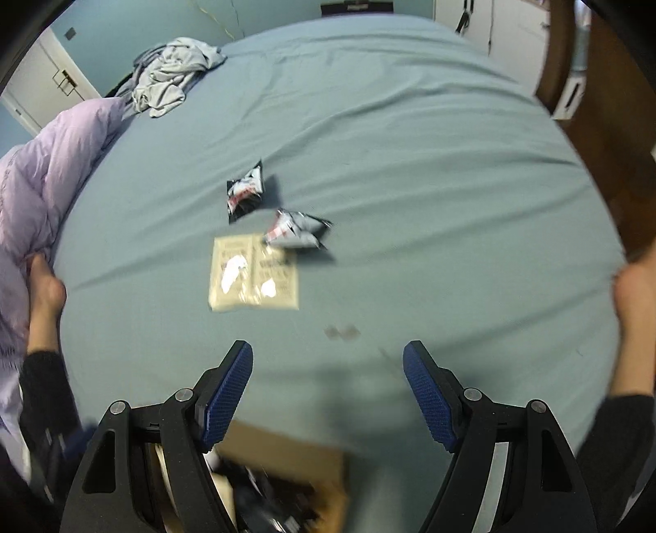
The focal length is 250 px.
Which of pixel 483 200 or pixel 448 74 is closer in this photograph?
pixel 483 200

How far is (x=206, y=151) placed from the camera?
357 mm

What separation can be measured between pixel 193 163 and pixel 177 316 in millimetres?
258

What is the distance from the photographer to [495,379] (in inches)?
6.55

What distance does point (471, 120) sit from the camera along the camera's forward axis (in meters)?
0.261

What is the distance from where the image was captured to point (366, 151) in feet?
0.910

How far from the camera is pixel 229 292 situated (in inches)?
9.77

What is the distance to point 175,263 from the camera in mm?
286

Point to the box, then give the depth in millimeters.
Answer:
[286,458], 180 millimeters

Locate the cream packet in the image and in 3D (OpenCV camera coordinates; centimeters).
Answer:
(254,272), at (-7.4, -0.4, 25.1)

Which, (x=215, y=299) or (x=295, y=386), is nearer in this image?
(x=295, y=386)

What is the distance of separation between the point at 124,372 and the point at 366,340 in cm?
32.5

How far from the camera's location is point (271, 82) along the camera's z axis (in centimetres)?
38.5

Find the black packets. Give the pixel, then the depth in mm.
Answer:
[244,191], 263 mm

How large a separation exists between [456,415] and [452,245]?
0.609 ft

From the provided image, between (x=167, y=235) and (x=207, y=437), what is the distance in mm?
333

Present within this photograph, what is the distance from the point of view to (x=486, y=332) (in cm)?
18.2

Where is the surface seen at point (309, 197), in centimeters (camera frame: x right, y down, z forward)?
(-2.0, -8.7, 27.1)

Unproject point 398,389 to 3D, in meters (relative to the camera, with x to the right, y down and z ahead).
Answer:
(0.056, 0.090, 0.184)
